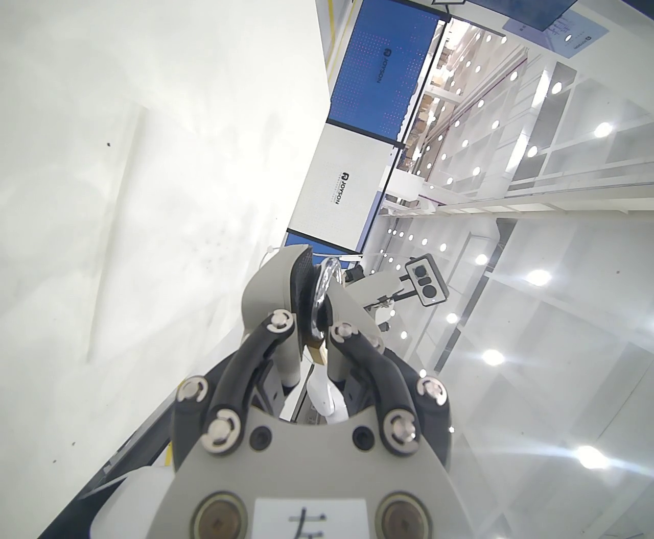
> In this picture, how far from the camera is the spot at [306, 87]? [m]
0.399 m
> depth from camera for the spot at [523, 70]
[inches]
187.1 in
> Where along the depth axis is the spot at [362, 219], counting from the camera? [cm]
318.0 cm
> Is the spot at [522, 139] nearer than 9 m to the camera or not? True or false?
true
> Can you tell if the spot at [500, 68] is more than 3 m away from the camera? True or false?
true
